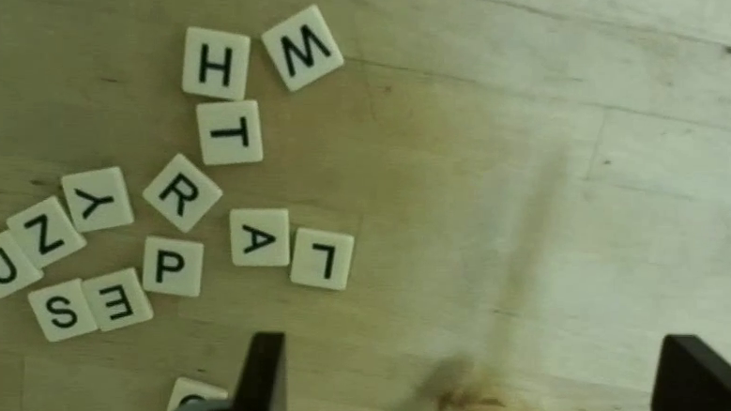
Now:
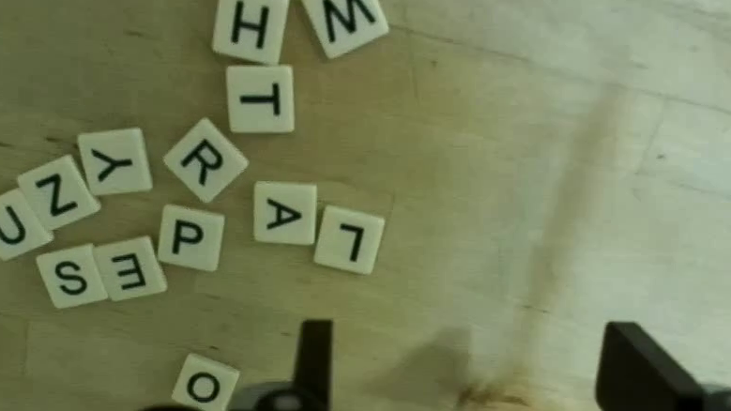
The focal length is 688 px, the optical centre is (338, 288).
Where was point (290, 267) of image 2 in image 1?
[268, 289]
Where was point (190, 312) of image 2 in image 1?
[177, 338]
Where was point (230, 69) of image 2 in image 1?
[199, 107]
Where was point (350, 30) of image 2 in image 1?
[308, 64]
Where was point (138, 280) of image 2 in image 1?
[125, 310]
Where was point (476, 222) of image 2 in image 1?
[440, 235]
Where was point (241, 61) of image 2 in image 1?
[210, 99]
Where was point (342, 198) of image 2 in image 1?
[313, 220]
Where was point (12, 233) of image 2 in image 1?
[4, 272]
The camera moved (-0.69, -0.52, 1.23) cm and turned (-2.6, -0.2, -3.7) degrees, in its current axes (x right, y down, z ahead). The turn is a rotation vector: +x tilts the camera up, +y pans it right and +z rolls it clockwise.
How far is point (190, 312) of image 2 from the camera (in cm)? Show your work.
In image 1: (177, 338)
Lens distortion: small
Corrected for the turn = (177, 338) rotated by (2.6, 0.2, 3.7) degrees = (178, 296)
Parallax in y = 296 - 312 = -16 px
Pixels from centre = 296 - 288 = 8 px
Depth = (focal length × move down - pixels from centre × move ahead) / parallax = (688 × (-0.52) - 8 × 1.23) / (-16) = (-357.76 - 9.84) / (-16) = -367.6 / (-16) = 23.0 cm
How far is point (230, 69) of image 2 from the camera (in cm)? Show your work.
In image 1: (199, 107)
Lens distortion: small
Corrected for the turn = (199, 107) rotated by (2.6, 0.2, 3.7) degrees = (213, 65)
Parallax in x = 213 - 230 = -17 px
Pixels from centre = 213 - 338 = -125 px
Depth = (focal length × move right - pixels from centre × move ahead) / parallax = (688 × (-0.69) - (-125) × 1.23) / (-17) = (-474.72 - (-153.75)) / (-17) = -320.97 / (-17) = 18.9 cm
